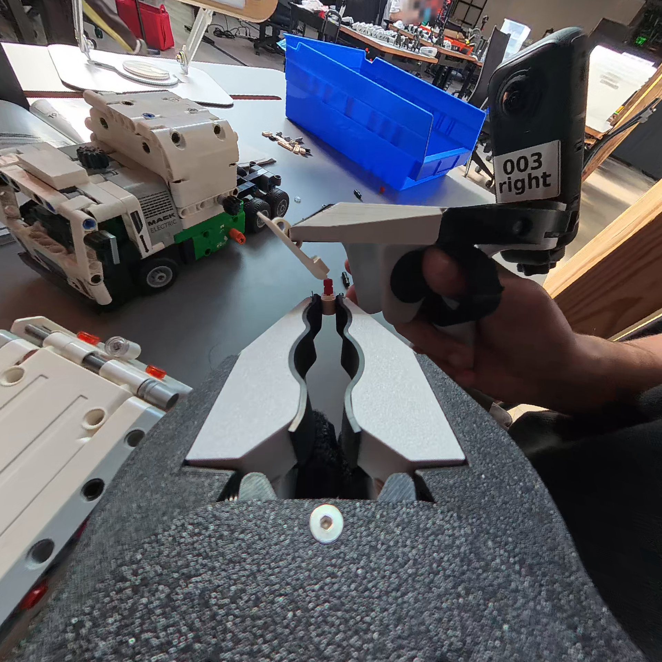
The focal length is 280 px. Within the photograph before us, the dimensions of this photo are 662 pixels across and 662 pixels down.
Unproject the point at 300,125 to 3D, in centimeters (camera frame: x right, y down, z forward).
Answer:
(-5.3, -36.3, 49.0)

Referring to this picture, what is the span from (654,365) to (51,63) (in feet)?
2.476

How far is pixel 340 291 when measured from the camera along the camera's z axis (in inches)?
10.21

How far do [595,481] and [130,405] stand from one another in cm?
26.8

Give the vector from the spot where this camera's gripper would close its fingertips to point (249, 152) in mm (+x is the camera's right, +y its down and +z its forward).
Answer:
(-109, -225, 219)

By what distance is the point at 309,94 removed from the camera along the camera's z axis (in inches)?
17.52

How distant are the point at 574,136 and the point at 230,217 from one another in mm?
227

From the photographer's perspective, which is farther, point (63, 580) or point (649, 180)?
point (649, 180)

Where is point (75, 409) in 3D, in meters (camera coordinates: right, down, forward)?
(-0.087, 0.027, 0.094)

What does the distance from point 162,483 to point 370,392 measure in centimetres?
5.5

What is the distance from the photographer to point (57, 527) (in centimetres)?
7.8

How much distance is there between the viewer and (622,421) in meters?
0.201

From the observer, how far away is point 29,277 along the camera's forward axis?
0.186 m

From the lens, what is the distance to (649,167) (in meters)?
4.622

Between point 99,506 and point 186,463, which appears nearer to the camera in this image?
point 186,463

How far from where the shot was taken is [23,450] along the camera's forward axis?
0.281ft

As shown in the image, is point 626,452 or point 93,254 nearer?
point 93,254

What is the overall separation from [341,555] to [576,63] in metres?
0.226

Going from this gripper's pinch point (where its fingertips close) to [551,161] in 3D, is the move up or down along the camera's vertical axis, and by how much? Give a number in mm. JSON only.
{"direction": "up", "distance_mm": 82}

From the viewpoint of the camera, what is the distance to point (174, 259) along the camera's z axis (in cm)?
20.5

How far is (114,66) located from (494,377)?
64.5 cm

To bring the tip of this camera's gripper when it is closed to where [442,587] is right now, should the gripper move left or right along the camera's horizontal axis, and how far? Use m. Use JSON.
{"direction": "right", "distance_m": 0.017}

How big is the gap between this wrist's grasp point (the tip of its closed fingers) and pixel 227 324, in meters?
0.094

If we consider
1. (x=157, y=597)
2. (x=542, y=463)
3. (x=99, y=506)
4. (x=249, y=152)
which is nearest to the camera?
(x=157, y=597)

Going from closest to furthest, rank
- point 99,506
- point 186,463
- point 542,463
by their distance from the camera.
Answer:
point 186,463 < point 99,506 < point 542,463

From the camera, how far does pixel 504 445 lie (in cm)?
6.7

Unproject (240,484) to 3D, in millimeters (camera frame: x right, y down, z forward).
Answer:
(-20, 34, 62)
